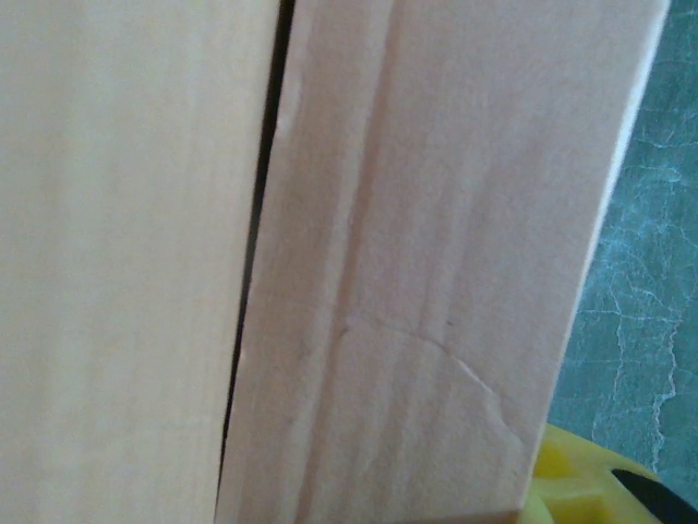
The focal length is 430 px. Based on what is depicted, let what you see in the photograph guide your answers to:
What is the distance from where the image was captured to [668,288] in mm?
149

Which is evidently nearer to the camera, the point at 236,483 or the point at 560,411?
the point at 236,483

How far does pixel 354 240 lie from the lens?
0.151ft

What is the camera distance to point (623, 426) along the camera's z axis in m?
0.154

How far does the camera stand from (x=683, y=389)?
0.498 feet

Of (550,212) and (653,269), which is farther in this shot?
(653,269)

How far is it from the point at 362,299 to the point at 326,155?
16 mm

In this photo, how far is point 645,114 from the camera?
144 mm

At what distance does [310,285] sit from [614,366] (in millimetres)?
149

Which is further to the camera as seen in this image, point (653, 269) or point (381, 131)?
point (653, 269)

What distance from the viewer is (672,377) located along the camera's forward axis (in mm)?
152

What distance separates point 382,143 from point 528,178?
0.015 meters

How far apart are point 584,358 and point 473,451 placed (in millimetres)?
128

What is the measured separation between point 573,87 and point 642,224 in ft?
0.440

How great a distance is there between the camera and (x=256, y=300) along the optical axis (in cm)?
4.9

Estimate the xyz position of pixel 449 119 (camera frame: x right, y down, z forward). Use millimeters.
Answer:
(11, -14, 43)

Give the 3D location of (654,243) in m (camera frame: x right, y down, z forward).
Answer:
(0.108, -0.007, 0.148)

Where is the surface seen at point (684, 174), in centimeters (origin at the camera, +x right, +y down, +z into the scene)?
(11.6, -3.0, 14.5)

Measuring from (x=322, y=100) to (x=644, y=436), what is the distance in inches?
6.89

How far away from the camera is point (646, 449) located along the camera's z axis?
15.4cm

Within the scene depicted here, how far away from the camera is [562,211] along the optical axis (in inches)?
1.68
